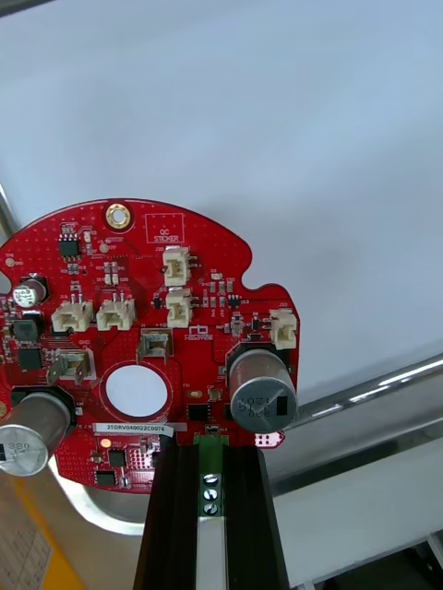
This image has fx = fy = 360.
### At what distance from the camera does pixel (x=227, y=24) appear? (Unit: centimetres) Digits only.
14.8

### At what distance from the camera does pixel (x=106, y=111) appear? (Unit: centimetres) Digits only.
15.0

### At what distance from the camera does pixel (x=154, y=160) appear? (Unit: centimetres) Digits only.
15.8

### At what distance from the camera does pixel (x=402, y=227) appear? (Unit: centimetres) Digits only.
18.0

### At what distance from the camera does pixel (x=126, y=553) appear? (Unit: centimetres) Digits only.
21.3

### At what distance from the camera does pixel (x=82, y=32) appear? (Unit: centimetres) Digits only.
14.2

